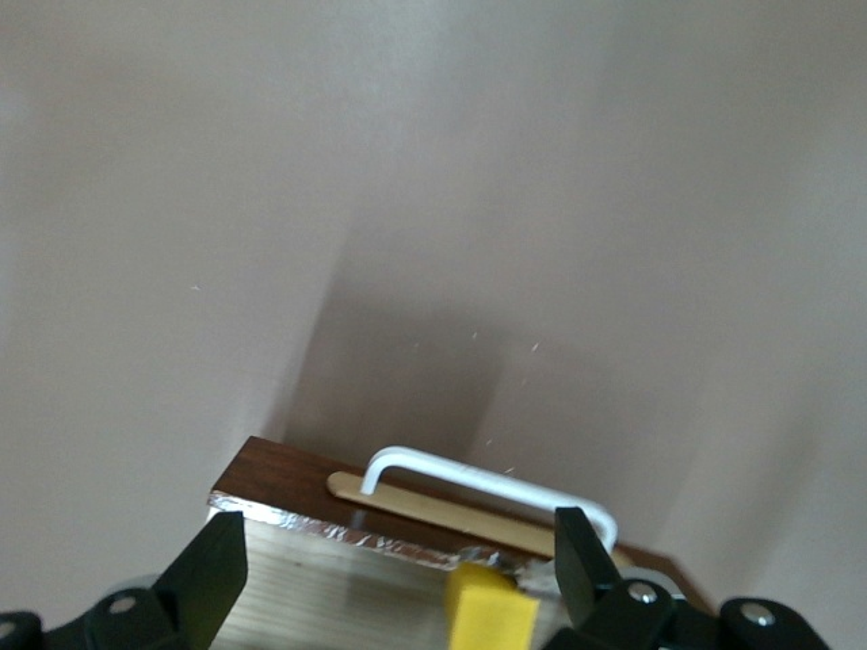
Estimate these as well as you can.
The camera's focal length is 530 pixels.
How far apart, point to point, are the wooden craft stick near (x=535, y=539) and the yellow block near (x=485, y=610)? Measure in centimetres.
roughly 5.8 cm

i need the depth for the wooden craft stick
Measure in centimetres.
Maybe 33.7 cm.

